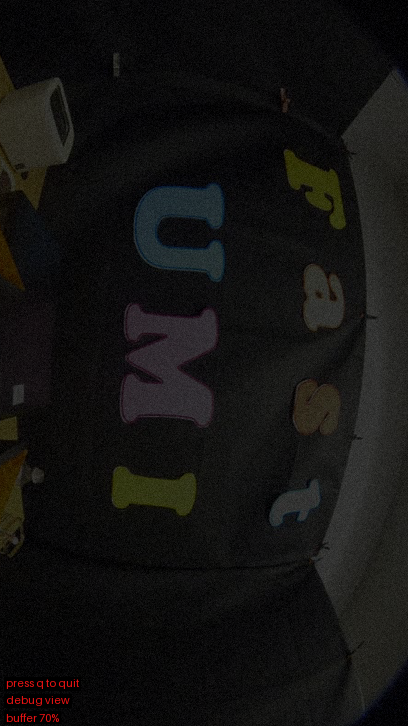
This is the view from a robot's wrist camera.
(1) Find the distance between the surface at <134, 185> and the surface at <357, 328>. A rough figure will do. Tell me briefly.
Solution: Close to 43 inches.
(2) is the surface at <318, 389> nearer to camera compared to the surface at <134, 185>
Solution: No.
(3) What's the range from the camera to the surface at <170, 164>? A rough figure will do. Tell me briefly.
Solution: Roughly 33 inches.
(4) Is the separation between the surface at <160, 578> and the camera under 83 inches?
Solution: Yes.
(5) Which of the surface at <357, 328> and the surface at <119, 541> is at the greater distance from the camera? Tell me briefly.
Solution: The surface at <357, 328> is farther.
